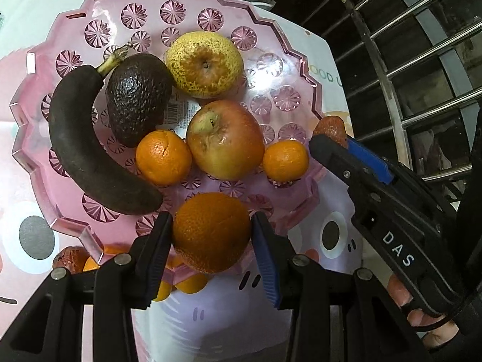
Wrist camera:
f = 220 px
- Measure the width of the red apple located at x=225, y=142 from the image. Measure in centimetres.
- That'd be about 5.8 cm.
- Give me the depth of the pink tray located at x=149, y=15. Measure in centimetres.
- Looks like 19.1 cm.
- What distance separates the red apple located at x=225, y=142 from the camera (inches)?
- That's 6.5 in.
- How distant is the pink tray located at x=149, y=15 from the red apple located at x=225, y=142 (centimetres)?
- ~16.1 cm
